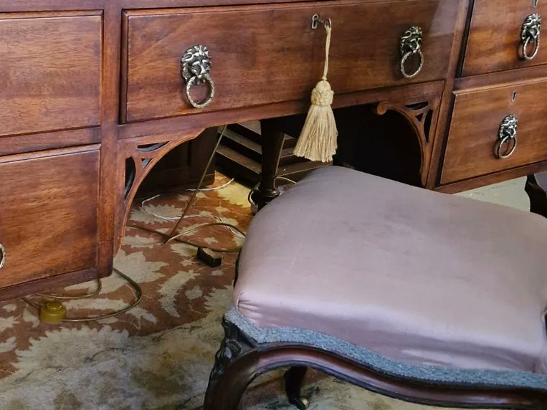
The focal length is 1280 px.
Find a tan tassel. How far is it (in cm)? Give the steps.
Location: (320, 116)
Edges: (315, 159), (330, 21)
Size in pixels = sqrt((330 - 315)^2 + (159 - 21)^2) = 139 px
Physical size: about 19.1 cm
Distance from the camera = focal length * physical size / size in pixels = 1280 * 19.1 / 139 = 175.9 cm
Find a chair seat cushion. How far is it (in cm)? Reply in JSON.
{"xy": [407, 278], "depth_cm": 152.7}
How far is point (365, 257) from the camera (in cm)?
155.5
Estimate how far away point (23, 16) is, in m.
1.487
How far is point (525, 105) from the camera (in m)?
2.061
